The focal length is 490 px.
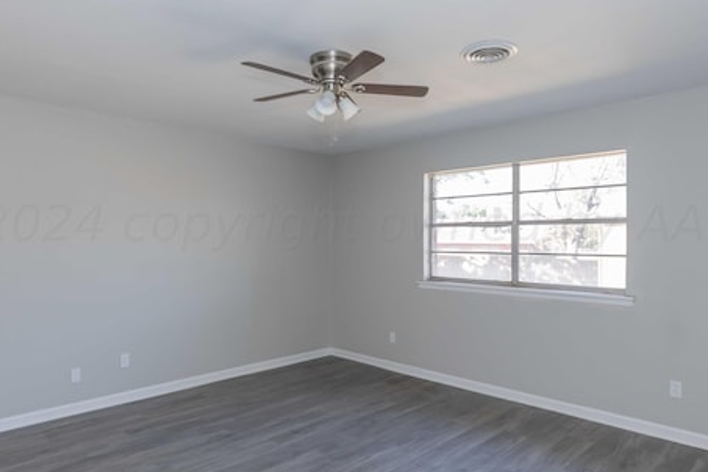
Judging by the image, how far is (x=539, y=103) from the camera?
3.98 metres

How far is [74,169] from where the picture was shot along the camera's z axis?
4047 mm

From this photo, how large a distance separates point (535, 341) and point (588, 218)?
1.17 metres

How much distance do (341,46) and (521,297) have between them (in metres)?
2.91

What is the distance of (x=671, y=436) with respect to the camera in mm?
3730

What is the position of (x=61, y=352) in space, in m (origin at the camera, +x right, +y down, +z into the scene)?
(-2.42, 0.96, 4.00)

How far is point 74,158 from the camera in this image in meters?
4.05

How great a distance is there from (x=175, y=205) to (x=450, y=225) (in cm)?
280

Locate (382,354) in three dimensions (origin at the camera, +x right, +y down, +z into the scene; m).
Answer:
(0.31, 1.35, 5.71)

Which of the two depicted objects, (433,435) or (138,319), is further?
(138,319)

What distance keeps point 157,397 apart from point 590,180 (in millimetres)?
4294

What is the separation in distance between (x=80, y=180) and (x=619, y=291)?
179 inches

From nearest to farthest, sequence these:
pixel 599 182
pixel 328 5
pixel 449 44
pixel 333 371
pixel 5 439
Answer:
pixel 328 5, pixel 449 44, pixel 5 439, pixel 599 182, pixel 333 371

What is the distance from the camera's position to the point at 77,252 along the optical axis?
4.09 meters

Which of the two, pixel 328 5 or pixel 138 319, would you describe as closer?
pixel 328 5

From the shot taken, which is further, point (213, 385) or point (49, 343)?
point (213, 385)

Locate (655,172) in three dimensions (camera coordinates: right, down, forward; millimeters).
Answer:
(2274, -482, 3820)

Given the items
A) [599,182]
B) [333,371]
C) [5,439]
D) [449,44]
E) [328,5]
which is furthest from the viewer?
[333,371]

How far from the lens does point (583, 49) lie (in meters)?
2.84

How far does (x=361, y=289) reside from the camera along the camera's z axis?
5.91m

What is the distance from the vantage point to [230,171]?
517cm

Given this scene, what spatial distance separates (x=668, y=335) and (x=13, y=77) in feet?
16.4

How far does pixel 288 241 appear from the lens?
5.78 meters
